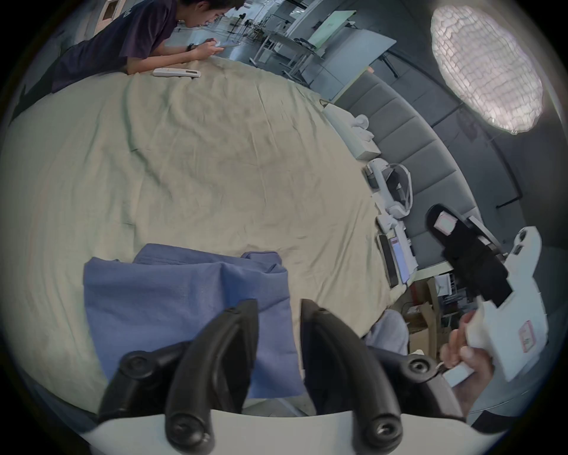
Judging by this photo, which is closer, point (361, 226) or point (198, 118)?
point (198, 118)

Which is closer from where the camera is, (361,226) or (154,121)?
(154,121)

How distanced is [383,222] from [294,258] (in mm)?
354

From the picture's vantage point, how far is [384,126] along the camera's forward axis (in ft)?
2.093

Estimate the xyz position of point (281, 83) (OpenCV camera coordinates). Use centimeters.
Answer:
(-1.1, -68.4, 60.2)

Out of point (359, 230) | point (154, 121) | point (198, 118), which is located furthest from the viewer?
point (359, 230)

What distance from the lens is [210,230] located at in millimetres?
204

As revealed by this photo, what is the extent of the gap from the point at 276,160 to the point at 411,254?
623 millimetres

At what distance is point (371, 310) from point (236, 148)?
1.418ft

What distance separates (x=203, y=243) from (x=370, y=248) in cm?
37.8

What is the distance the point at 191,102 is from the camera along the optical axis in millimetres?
272

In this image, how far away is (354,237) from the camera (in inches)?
14.52

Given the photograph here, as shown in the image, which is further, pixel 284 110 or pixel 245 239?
pixel 284 110

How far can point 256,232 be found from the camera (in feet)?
0.793

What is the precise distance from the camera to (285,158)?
0.352 metres

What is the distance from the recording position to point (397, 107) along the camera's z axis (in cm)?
55.6

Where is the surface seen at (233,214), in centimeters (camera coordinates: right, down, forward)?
(-7.2, -2.0, 23.2)

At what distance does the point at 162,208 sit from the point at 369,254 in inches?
16.70

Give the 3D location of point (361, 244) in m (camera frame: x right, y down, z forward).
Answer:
(0.185, 0.038, 0.375)

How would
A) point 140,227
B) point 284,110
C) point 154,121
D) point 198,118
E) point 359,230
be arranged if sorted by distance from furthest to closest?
point 284,110, point 359,230, point 198,118, point 154,121, point 140,227

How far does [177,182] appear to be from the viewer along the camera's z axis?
20.1 centimetres

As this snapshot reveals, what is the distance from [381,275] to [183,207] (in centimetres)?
44.7

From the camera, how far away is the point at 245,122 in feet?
1.097
